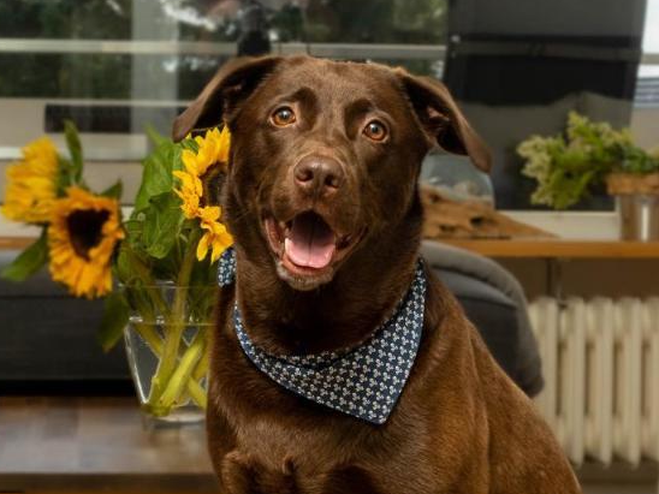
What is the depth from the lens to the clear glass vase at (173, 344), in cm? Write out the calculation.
Edge pixels: (170, 283), (160, 422)
Physical size across the view: about 19.6 cm
Size in the image = sqrt((170 - 160)^2 + (422 - 283)^2) = 139 px
Focal length: about 1840 px
Depth = focal length * physical size / size in the image = 1840 * 19.6 / 139 = 259.5 cm
